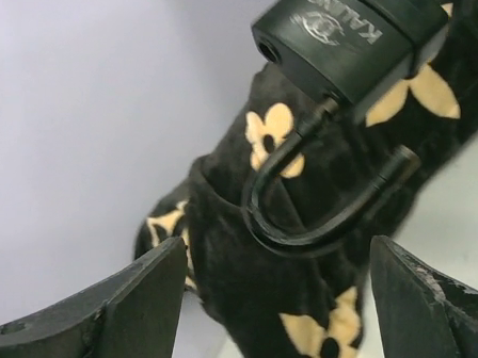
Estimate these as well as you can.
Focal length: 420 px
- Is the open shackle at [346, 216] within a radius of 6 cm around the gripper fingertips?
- Yes
